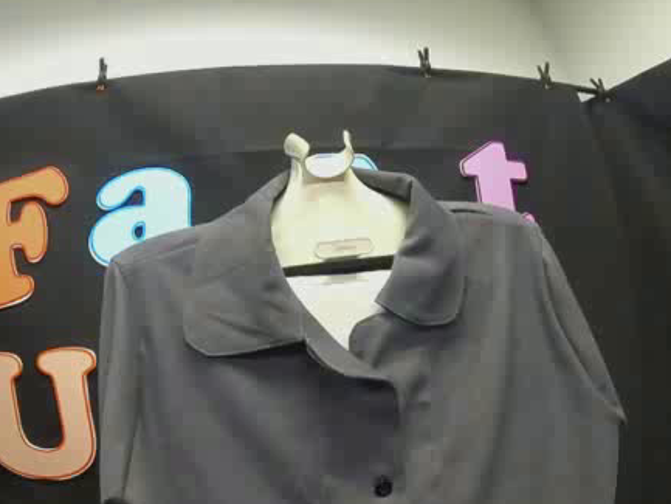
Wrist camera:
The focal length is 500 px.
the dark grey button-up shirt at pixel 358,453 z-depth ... 13.3in
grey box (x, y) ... Not in frame
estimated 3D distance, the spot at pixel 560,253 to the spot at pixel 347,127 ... 24.4in
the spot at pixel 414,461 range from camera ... 13.5in
